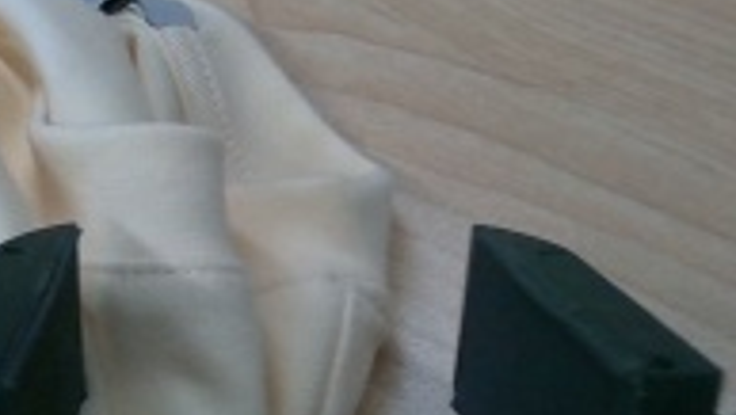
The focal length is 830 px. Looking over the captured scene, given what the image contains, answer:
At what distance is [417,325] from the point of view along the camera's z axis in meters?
0.142

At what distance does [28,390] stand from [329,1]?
0.133 meters

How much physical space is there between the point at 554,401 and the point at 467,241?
67 mm

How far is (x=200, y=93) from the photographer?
146 millimetres

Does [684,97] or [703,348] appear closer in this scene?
[703,348]

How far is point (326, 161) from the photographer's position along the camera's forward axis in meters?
0.149

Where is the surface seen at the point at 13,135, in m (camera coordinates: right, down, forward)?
(-0.051, -0.011, 0.114)

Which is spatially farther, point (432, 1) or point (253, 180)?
point (432, 1)

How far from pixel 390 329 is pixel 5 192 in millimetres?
71

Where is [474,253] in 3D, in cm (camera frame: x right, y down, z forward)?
(1.2, 0.5, 10.0)

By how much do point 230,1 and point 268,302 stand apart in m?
0.100

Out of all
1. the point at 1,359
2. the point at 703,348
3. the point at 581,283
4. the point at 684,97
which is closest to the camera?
the point at 1,359

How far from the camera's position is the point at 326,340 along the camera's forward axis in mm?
103

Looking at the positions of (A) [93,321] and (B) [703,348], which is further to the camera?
(B) [703,348]

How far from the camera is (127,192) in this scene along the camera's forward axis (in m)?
0.100

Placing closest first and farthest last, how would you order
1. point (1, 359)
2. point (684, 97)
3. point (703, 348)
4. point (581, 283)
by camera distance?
point (1, 359)
point (581, 283)
point (703, 348)
point (684, 97)

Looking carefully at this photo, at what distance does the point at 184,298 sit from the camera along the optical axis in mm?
95

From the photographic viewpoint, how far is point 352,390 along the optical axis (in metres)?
0.114

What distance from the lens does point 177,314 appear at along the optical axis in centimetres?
9.4

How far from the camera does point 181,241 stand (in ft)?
0.320

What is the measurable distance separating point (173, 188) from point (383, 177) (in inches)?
1.61

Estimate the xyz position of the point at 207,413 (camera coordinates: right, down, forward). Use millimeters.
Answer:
(-18, 23, 92)
